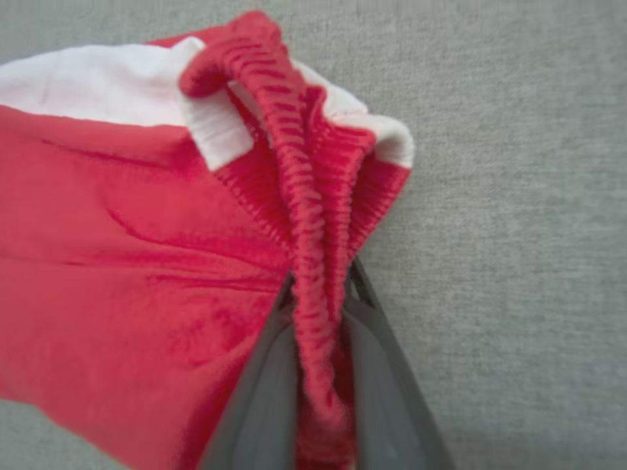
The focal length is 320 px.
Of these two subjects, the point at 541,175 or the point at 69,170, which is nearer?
the point at 541,175

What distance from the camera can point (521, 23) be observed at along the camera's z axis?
10.3 cm

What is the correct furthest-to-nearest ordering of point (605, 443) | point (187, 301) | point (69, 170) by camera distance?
point (69, 170)
point (187, 301)
point (605, 443)

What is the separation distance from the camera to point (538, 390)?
8.3 centimetres

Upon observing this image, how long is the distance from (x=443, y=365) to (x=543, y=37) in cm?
10.8

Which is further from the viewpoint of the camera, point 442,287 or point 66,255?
point 66,255

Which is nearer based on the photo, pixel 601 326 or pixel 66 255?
pixel 601 326

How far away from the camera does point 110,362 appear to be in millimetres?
117

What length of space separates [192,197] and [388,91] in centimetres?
7.9

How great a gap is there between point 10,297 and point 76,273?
0.123 ft

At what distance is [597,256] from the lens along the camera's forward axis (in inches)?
3.33

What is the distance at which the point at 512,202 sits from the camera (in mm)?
93

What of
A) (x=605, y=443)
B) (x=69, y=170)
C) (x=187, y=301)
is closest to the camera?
(x=605, y=443)

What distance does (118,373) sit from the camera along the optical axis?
115 millimetres

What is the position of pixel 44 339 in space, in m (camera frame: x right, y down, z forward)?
(-0.107, 0.041, 0.125)

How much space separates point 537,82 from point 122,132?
149 mm

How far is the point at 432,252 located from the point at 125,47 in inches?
5.72

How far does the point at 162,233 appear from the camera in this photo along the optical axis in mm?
119

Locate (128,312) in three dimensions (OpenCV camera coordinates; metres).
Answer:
(-0.068, 0.028, 0.117)

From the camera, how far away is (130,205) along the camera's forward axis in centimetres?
12.7

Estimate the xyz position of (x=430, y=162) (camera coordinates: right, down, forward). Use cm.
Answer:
(3.7, -2.3, 10.2)

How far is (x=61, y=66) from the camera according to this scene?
0.14 metres

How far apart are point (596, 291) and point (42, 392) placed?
0.626 feet
